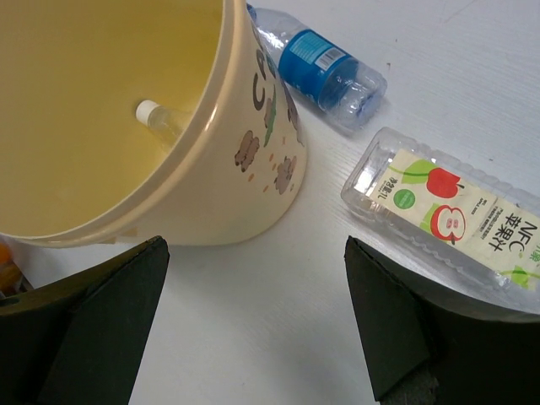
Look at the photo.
* **depth to point 127,60:** 344 mm
* **camera range to point 234,310:** 392 mm
* **camera-to-point 353,148 distance:** 377 mm
* **point 172,392 camera distance:** 401 mm
* **camera depth of point 29,253:** 520 mm
